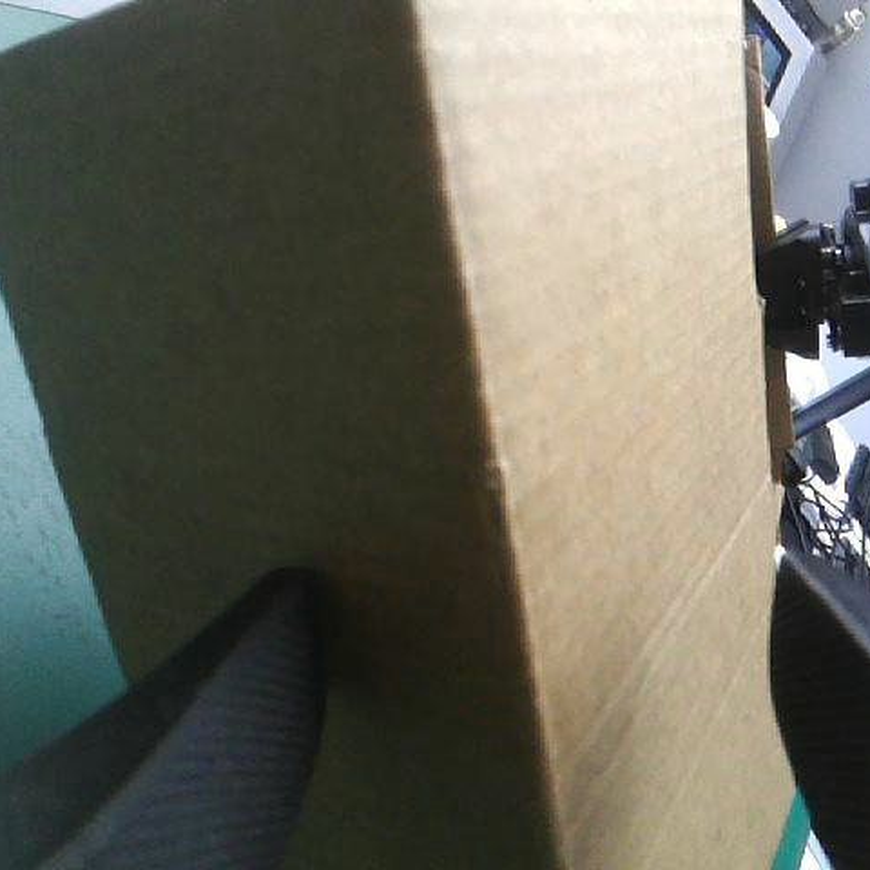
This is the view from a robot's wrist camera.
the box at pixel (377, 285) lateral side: Left.
